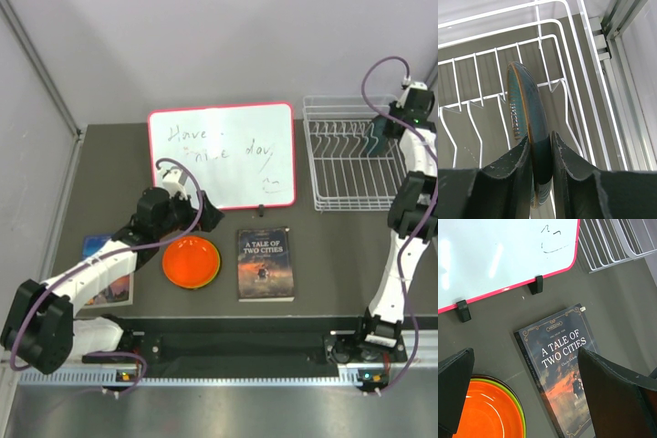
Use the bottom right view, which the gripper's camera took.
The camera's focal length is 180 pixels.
What's the left-right separation from the fingertips to the whiteboard at (466, 260)?
(A) 7.5 centimetres to the left
(B) 7.5 centimetres to the right
A

Looking at the gripper, is the orange plate at (489, 410) off to its left or its right?
(A) left
(B) right
A

In the left-right direction, how far is the book at (563, 369) from the fingers?
(A) 6.8 centimetres to the right
(B) 6.8 centimetres to the left
A

distance from fingertips to the lime green plate at (522, 419)?
(A) 27.2 centimetres
(B) 15.3 centimetres
(C) 86.6 centimetres
(D) 48.6 centimetres
B

